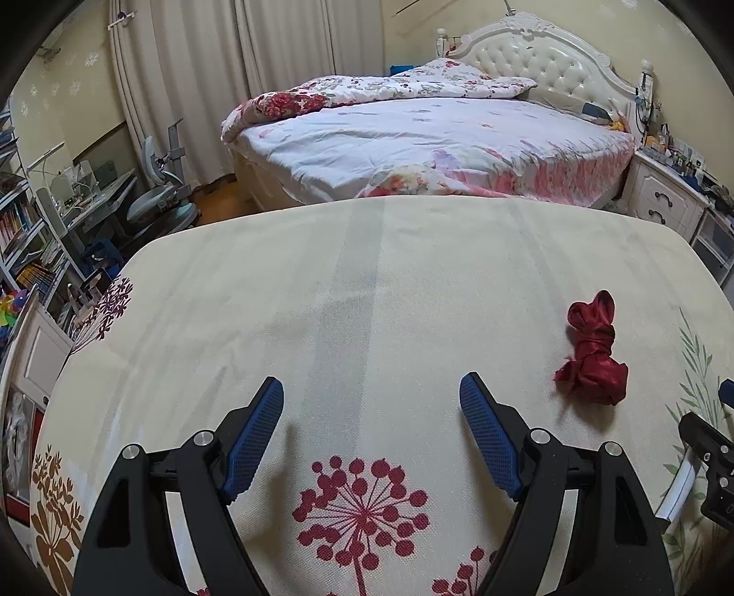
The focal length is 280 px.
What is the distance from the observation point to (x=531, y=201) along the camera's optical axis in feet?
0.783

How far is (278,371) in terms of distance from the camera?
0.146 m

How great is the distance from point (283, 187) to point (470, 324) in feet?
1.783

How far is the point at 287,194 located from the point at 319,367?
1.671ft

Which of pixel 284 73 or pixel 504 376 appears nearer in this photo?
pixel 504 376

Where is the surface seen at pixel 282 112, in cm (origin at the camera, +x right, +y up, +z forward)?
(-31.2, 69.2, 77.9)

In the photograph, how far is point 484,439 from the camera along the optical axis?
0.085 meters

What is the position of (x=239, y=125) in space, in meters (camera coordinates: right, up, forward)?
(-0.540, 0.750, 0.883)

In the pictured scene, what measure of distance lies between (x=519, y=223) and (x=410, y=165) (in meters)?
0.134

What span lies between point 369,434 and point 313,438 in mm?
26

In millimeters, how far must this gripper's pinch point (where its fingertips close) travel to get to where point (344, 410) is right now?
18

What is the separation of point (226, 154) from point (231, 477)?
2675 millimetres

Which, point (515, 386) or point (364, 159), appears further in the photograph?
point (364, 159)

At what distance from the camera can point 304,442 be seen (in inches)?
4.66

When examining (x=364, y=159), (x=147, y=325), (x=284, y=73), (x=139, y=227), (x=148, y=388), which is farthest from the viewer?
(x=284, y=73)

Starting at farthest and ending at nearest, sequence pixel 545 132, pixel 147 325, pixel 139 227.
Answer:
pixel 139 227 > pixel 545 132 > pixel 147 325

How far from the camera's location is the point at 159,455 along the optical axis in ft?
0.201

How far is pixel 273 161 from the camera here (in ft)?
1.857

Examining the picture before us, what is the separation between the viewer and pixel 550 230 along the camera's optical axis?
0.207m

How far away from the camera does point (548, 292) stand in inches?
6.38

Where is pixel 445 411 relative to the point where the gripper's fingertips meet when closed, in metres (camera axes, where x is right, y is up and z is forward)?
(0.035, -0.013, -0.008)

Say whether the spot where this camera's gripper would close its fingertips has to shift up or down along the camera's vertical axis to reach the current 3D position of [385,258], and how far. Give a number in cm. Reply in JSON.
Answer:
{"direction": "up", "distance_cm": 7.0}

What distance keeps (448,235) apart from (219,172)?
259.6 centimetres

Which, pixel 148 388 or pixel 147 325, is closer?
pixel 148 388

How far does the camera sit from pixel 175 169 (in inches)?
56.61

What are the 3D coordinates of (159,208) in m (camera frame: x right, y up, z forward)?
(-1.387, 0.658, 1.375)

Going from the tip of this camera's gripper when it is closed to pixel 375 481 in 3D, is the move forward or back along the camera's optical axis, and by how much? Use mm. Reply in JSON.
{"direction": "back", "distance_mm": 26}
